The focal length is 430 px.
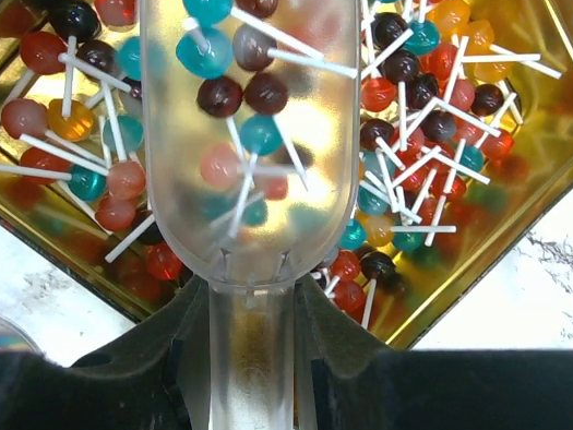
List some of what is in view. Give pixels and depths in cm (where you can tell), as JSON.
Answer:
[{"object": "clear plastic scoop", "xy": [250, 154]}, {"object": "gold tin", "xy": [547, 106], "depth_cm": 18.5}]

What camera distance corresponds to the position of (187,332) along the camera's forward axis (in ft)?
0.288

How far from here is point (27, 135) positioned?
13.7 centimetres

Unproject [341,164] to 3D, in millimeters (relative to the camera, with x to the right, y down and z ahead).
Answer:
(16, -15, 127)

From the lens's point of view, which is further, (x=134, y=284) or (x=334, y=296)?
(x=334, y=296)

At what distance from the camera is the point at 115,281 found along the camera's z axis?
0.137 m

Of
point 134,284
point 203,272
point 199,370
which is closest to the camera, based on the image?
point 199,370

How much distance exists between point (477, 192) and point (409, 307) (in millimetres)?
60

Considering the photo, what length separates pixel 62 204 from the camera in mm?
150

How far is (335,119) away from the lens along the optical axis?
0.125 meters

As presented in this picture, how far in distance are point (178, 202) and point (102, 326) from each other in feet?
0.299

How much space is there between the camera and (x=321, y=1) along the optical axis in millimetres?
119

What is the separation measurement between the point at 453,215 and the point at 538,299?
108 millimetres

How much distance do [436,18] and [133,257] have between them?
0.492ft

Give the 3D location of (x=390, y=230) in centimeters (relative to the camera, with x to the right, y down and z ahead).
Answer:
(4.5, 0.7, 18.8)

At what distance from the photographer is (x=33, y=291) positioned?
0.557 feet

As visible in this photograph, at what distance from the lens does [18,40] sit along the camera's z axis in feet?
0.433

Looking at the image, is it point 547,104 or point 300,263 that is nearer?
point 300,263
